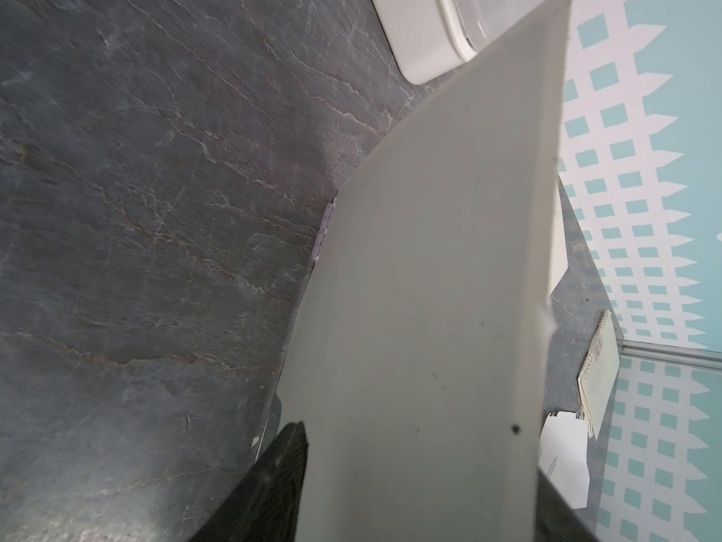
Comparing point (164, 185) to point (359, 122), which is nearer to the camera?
point (164, 185)

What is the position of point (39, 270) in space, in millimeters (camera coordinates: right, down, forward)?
(-143, -1, 157)

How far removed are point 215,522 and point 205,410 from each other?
149 mm

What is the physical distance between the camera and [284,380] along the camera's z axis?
20.8cm

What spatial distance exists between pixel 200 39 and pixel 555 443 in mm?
649

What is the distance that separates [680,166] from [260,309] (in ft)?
2.030

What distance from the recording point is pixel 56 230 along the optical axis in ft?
0.524

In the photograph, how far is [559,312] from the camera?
0.515 m

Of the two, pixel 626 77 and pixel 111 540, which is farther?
pixel 626 77

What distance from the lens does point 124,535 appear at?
0.175 metres

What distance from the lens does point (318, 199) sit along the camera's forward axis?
240 millimetres

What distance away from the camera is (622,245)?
0.603m

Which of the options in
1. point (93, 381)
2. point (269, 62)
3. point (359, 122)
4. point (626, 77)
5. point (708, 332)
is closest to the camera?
point (93, 381)

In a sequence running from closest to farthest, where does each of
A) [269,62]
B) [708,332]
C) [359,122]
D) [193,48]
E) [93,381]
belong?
1. [93,381]
2. [193,48]
3. [269,62]
4. [359,122]
5. [708,332]

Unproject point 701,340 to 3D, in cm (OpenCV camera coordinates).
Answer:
(79.9, 15.4, 68.5)

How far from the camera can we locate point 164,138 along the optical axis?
0.183m

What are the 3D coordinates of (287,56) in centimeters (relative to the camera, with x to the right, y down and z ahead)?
(-5.0, -14.0, 22.5)

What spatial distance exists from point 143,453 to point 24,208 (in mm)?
122

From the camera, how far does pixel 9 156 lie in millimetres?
151

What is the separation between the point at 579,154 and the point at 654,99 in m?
0.120

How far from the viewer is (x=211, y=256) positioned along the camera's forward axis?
0.649 ft

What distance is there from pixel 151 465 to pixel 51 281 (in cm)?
9.9

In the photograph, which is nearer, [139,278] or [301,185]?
[139,278]
